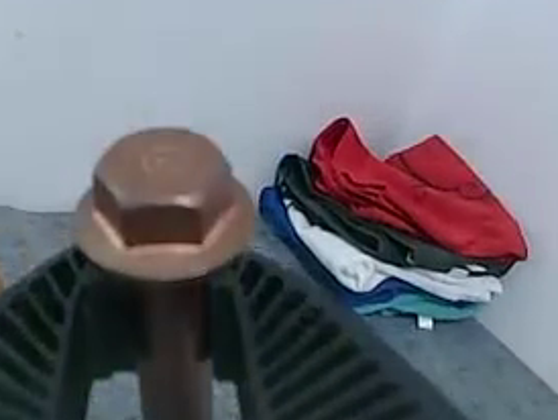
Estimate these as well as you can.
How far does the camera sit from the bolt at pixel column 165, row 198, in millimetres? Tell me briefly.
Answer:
The distance from the camera to the bolt at pixel column 165, row 198 is 113 millimetres.
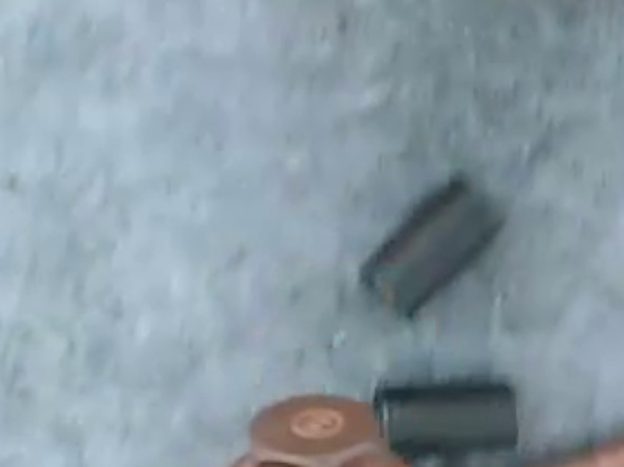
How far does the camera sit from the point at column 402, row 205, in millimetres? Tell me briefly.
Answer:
The distance from the camera to the point at column 402, row 205 is 257 millimetres.
